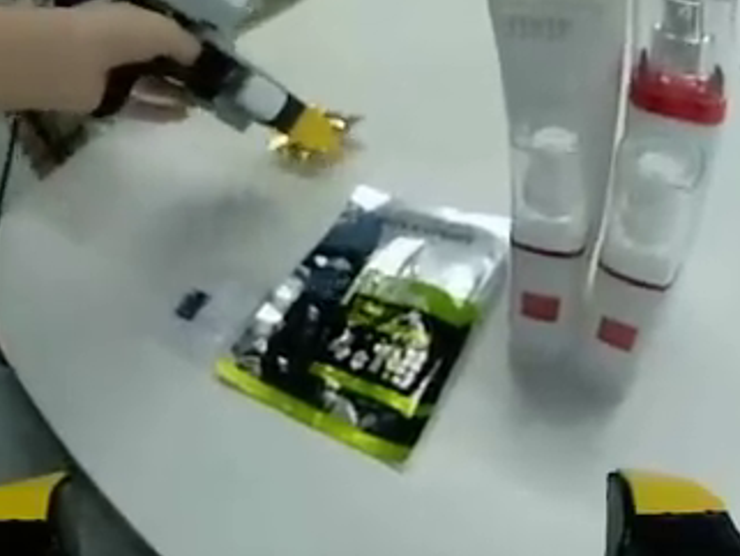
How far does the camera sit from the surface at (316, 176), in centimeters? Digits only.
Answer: 37.1
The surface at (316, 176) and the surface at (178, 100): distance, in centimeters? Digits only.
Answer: 12.2
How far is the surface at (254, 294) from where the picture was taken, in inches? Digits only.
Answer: 11.7
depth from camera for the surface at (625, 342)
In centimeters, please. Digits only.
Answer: 16.5
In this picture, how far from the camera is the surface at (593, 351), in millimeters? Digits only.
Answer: 180
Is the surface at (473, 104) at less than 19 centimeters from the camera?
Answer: No
